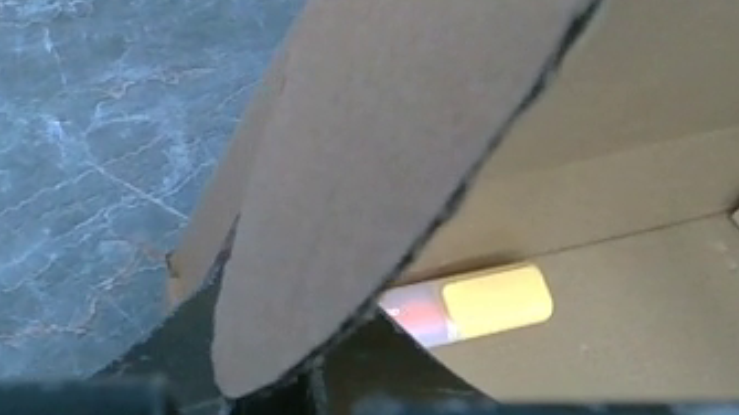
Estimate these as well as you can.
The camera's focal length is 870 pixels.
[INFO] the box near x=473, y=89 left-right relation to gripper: right
